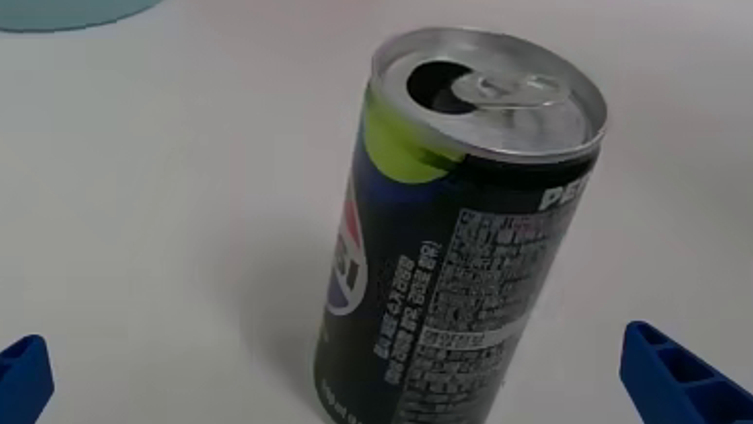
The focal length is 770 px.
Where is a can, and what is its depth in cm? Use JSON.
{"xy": [454, 265], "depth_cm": 16.2}
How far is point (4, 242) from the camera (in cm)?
24.6
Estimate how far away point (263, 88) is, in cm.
34.6
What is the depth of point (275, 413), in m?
0.208
